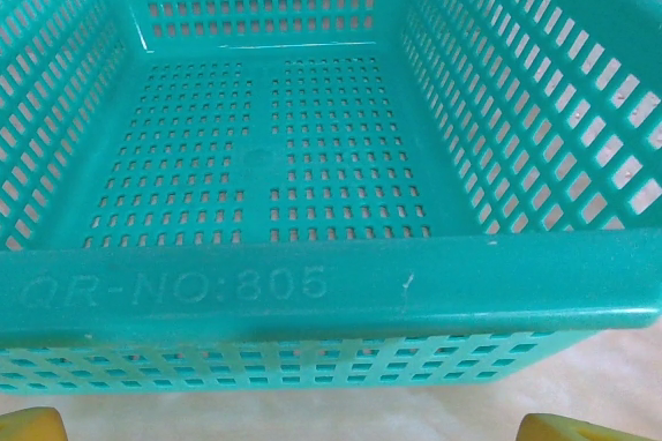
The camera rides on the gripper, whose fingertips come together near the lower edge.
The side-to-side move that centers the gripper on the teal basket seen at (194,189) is 5.1 cm left.
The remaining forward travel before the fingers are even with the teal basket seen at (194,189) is 16.9 cm.
